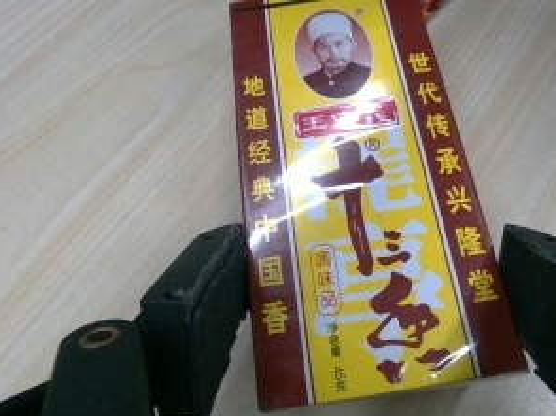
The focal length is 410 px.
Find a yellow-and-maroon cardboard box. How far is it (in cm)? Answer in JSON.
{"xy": [382, 316], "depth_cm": 9.2}
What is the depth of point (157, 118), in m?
0.143
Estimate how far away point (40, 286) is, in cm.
12.3
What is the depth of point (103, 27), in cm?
16.0
